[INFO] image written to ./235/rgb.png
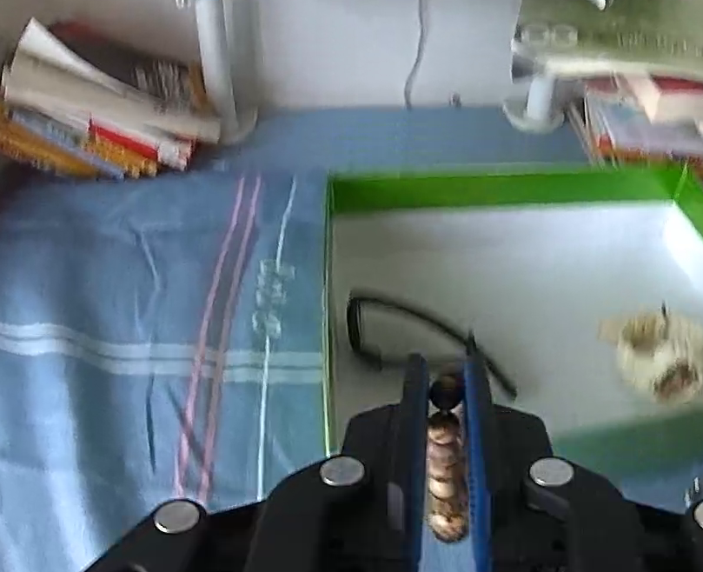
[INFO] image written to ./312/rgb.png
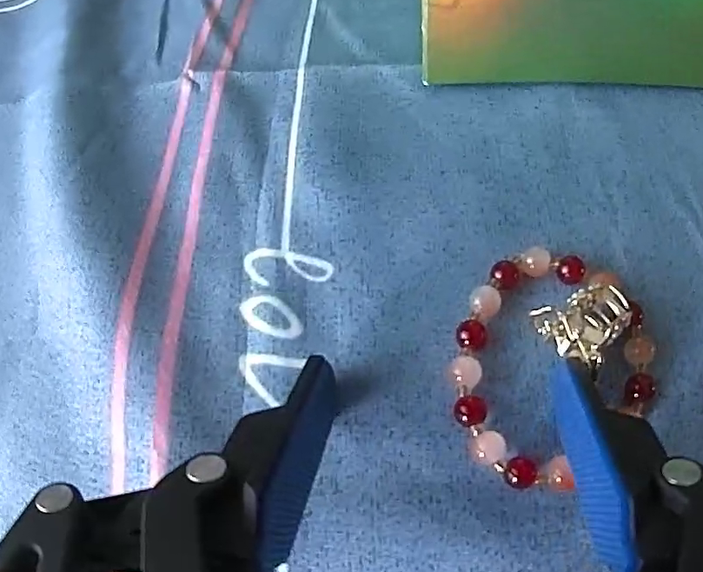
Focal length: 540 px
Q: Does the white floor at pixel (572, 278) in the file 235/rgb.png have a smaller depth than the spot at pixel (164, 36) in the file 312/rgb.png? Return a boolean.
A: false
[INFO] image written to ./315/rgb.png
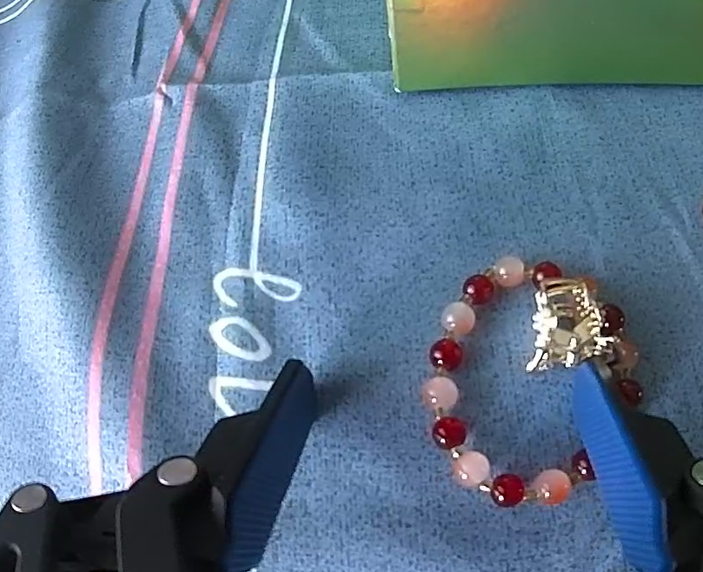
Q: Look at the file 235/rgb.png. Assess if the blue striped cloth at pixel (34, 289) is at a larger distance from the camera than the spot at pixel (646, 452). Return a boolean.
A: true
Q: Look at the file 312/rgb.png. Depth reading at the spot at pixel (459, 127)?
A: about 16.4 cm
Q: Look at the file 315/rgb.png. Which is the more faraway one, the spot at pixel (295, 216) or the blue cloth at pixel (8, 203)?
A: the blue cloth at pixel (8, 203)
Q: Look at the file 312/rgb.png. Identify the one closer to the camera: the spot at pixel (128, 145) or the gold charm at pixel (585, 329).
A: the gold charm at pixel (585, 329)
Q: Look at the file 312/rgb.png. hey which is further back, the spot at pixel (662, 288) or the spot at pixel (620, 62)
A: the spot at pixel (620, 62)
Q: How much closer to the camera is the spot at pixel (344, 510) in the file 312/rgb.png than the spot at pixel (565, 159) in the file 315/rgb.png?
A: 3.2 cm
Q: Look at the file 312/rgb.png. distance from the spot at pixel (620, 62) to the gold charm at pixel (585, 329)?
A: about 9.8 cm
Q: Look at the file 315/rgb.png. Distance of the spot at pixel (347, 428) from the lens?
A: about 12.7 cm
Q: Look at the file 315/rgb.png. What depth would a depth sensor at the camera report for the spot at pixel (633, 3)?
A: about 12.5 cm
